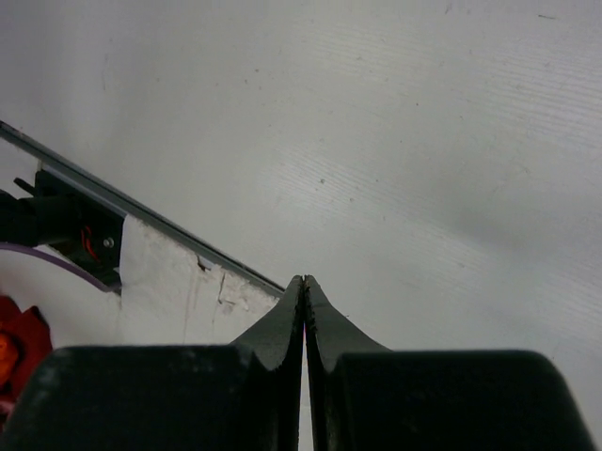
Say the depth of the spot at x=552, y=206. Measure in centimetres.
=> 24.9
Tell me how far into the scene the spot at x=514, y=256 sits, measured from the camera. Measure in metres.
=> 0.265
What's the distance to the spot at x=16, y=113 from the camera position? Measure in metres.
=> 0.560
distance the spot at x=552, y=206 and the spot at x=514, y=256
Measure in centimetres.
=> 4.2
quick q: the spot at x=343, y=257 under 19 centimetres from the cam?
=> No
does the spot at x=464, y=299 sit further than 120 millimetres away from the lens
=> Yes
